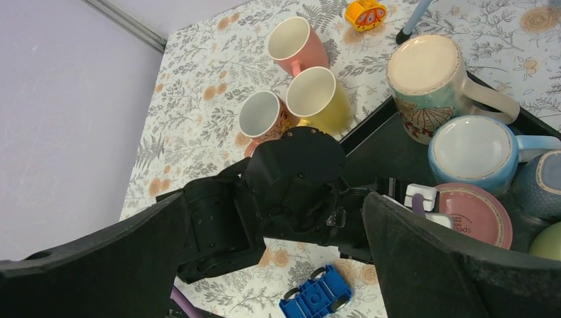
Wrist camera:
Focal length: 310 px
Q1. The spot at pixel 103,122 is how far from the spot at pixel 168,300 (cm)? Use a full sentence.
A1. The direct distance between the spot at pixel 168,300 and the spot at pixel 103,122 works out to 83.4 cm.

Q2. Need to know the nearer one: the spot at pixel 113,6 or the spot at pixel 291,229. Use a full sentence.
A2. In this photo, of the spot at pixel 113,6 and the spot at pixel 291,229, the one closer to the camera is the spot at pixel 291,229.

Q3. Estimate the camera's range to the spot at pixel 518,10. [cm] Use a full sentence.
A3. The spot at pixel 518,10 is at a depth of 42.3 cm.

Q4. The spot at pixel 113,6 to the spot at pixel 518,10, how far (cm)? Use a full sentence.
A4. Measured point to point, the spot at pixel 113,6 and the spot at pixel 518,10 are 90.9 cm apart.

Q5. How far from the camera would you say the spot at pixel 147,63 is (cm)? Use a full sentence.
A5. In camera coordinates, the spot at pixel 147,63 has a depth of 93.6 cm.

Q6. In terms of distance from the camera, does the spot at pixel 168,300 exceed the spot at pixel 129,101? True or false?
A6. false

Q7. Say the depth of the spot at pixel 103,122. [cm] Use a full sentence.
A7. Looking through the camera, the spot at pixel 103,122 is about 81.5 cm away.

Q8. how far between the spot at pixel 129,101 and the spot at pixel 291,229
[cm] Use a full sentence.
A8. The spot at pixel 291,229 lies at a distance from the spot at pixel 129,101 of about 79.2 cm.

